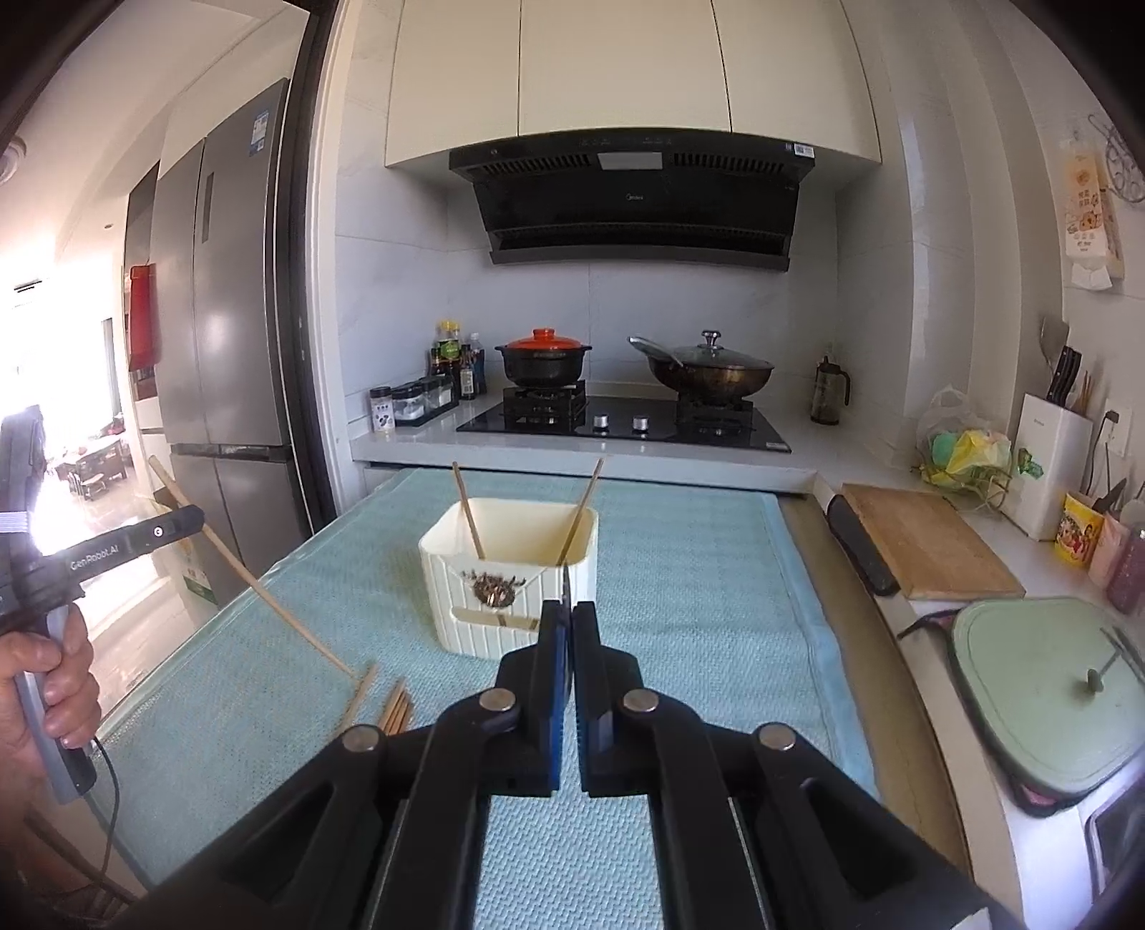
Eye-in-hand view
1. Which side of the fridge at [197, 373] is the red-lidded pot at [546, 360] on in the image, left or right?
right
2. Which horizontal direction in the frame leads the cutting board at [936, 556] to the fridge at [197, 373]?
left
3. In the wrist camera image, which vertical direction is the cutting board at [936, 556] from the red-lidded pot at [546, 360]? Reply with down or up.
down
